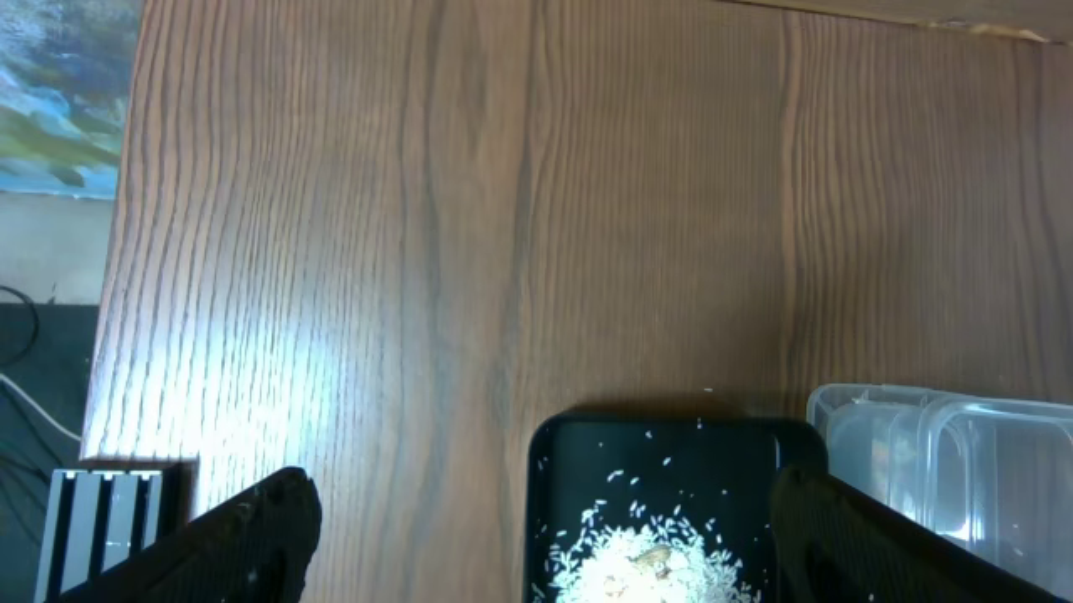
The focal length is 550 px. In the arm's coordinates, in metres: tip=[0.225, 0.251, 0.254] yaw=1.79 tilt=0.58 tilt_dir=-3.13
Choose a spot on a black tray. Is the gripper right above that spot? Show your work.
Black tray: pixel (728, 454)
Going straight down, the gripper lands at: (481, 398)
Offset right in the image ≈ 0.168 m
Offset up in the image ≈ -0.037 m
Image right, in the arm's axes = (cos(yaw), sin(yaw)) = (cos(1.79), sin(1.79)) = (-0.217, 0.976)
Image up, in the arm's axes = (-sin(yaw), cos(yaw)) = (-0.976, -0.217)
Move = offset right × image right + offset up × image up = 0.168 × (-0.217, 0.976) + (-0.037) × (-0.976, -0.217) = (0.000, 0.172) m
New position = tip + move = (0.225, 0.251) + (0.000, 0.172) = (0.225, 0.423) m
Length of the move = √(0.000² + 0.172²) = 0.172 m
Lined up (within 0.02 m)? 0.172 ≥ 0.02, so no
